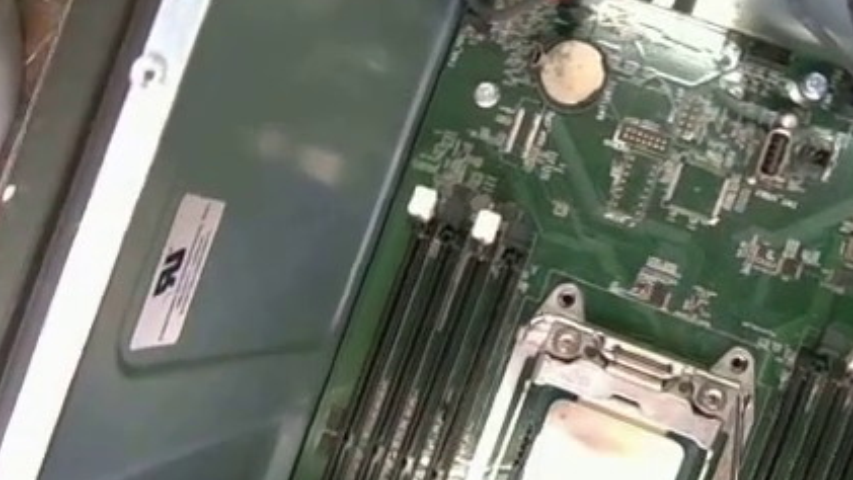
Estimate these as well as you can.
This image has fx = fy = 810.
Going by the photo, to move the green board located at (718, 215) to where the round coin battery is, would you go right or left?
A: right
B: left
B
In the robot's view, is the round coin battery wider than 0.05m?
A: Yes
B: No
B
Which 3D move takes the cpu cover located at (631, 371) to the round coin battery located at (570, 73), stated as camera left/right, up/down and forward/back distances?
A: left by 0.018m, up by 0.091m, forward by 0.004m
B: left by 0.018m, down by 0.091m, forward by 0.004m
A
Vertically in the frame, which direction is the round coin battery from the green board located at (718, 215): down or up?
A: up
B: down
A
